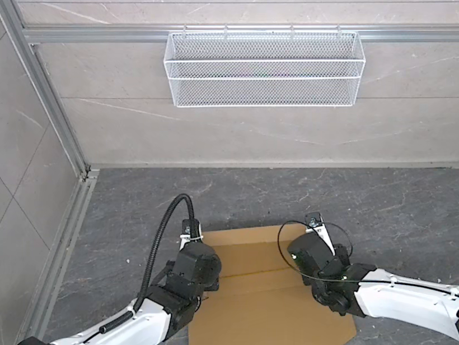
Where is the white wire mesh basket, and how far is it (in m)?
(225, 68), 0.919 m
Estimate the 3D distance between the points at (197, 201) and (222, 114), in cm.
25.4
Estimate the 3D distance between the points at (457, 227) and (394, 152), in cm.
28.6
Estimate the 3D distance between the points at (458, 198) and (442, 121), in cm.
22.3
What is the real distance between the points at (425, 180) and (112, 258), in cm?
90.9
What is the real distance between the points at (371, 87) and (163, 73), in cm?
53.2
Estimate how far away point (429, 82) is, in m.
1.06
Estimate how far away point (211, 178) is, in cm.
121.1
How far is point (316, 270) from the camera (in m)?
0.70
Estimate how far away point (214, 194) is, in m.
1.17
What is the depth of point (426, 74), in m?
1.04
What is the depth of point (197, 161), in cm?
126.8
